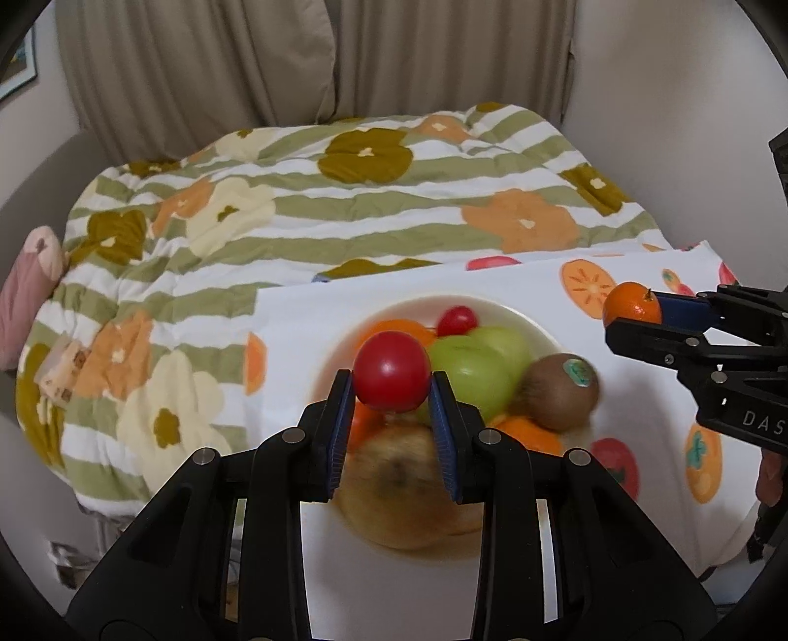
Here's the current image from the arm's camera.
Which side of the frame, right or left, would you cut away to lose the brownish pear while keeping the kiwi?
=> left
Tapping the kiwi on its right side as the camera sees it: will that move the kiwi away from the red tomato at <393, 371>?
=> no
